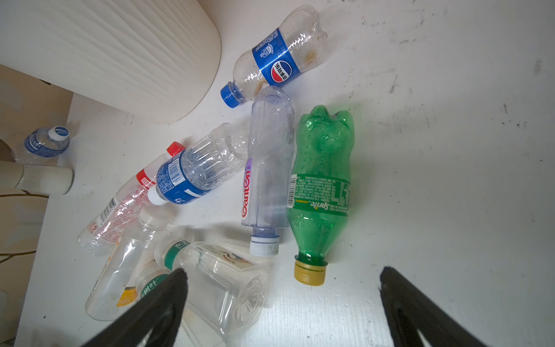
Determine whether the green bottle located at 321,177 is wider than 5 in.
no
